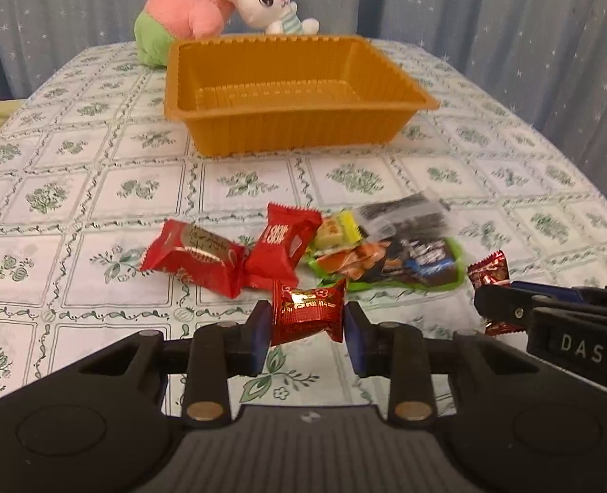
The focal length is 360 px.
Q1. How far does the camera sit from the dark packet at (402, 214), in inches? No need to be exact.
A1. 11 inches

Q2. Estimate depth: the green-edged bag at (395, 269). Measure in inches. No need to be exact.
A2. 9 inches

Q3. depth of the spot at pixel (120, 94)
Measure in inches. No need to be exact.
A3. 17 inches

Q4. How far is the spot at pixel (423, 324) from where the picture was taken, in inches? No need to be exact.
A4. 9 inches

Q5. what is distance of the orange tray at (300, 112) to the camera
Measure in inches. No need to be exact.
A5. 12 inches

Q6. what depth is the yellow sweet at (336, 231) at
Measure in inches. No need to be exact.
A6. 10 inches

Q7. distance camera the shiny red candy at (307, 314)
Measure in inches. No need to be exact.
A7. 6 inches

Q8. Work out how far the pink plush toy at (186, 12) is from the camera's viewpoint. Measure in inches. No need to be exact.
A8. 17 inches

